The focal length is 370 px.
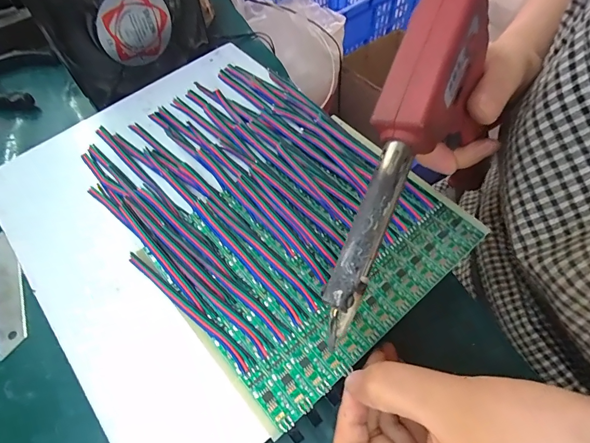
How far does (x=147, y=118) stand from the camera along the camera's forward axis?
0.910 feet

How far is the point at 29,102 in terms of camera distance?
33.4 centimetres

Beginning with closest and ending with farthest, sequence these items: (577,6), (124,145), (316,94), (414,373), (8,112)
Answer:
(414,373), (577,6), (124,145), (8,112), (316,94)

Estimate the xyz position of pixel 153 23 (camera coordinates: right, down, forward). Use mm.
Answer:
(-115, -161, 303)

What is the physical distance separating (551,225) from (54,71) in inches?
17.13

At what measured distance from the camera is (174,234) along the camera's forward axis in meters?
0.23

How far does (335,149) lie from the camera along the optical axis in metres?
0.26

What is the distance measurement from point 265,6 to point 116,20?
1.589 ft

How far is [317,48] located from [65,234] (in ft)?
1.89

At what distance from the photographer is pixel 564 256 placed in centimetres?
17.9

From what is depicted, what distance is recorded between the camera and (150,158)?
0.25m

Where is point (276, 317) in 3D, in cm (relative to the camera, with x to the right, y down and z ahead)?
(-1.0, 5.2, 19.8)

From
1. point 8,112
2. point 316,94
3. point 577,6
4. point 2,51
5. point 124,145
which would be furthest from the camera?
point 316,94

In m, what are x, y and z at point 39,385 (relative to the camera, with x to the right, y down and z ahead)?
(-0.155, 0.099, 0.217)

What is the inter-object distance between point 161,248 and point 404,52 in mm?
168

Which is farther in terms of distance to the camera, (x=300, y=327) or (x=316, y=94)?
(x=316, y=94)

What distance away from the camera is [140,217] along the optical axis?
228 millimetres

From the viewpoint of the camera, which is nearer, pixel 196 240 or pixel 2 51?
pixel 196 240

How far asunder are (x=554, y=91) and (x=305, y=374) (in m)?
0.19

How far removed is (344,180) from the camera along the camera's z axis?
24.4cm

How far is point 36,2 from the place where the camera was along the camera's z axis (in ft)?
0.82

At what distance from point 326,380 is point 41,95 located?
365mm

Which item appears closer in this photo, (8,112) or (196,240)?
(196,240)
